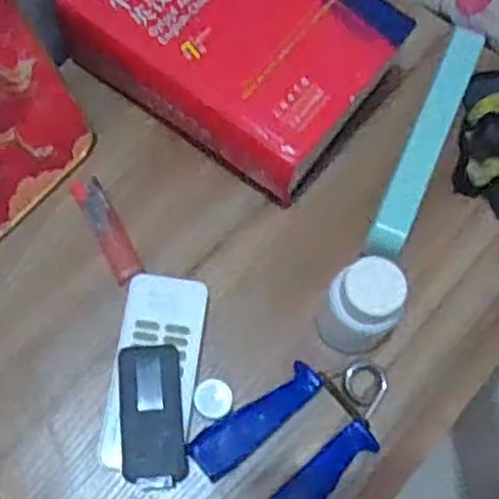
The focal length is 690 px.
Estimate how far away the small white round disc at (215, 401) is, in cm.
46.4
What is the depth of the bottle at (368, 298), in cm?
44.0
